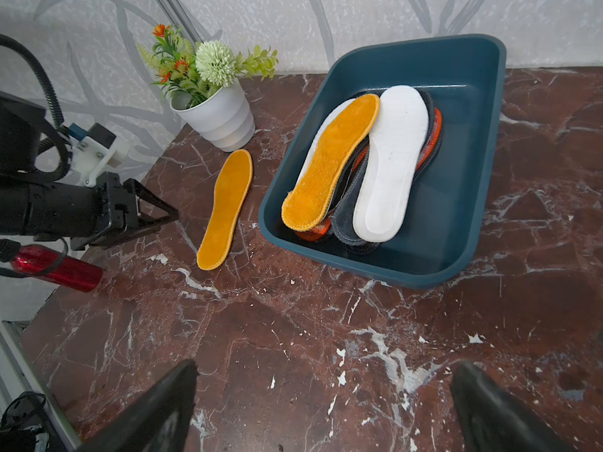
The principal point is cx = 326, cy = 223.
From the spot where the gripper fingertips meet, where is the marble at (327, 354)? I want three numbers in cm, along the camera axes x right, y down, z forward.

(0.5, 8.8, 20.1)

